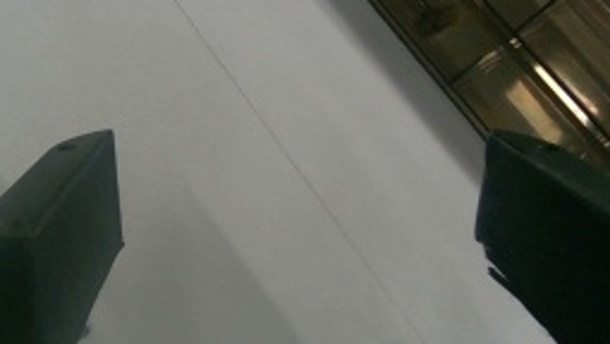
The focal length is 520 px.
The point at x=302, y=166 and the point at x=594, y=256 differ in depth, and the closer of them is the point at x=594, y=256.
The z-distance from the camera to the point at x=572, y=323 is 3.2 inches.
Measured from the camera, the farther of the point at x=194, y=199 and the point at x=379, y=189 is the point at x=379, y=189.
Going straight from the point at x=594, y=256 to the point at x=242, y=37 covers 5.2 inches.
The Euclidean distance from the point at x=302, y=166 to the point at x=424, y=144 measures 2.3 inches.
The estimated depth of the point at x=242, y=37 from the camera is 7.1 inches.
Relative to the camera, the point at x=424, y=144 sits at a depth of 8.0 inches.
